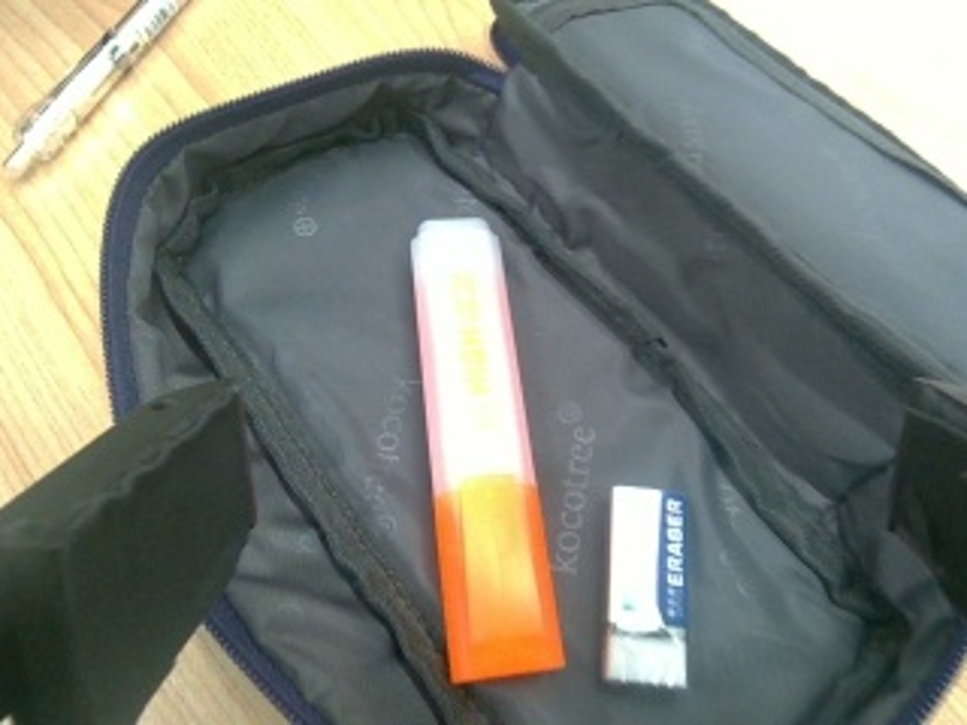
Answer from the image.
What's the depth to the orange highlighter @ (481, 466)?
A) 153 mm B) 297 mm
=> A) 153 mm
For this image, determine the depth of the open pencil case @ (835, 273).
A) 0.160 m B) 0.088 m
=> A) 0.160 m
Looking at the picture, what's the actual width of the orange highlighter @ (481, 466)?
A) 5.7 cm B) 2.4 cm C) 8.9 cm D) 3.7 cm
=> B) 2.4 cm
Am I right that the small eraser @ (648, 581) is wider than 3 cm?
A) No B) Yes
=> A) No
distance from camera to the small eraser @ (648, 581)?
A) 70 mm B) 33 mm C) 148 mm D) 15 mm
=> C) 148 mm
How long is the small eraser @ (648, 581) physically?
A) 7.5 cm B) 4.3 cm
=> B) 4.3 cm
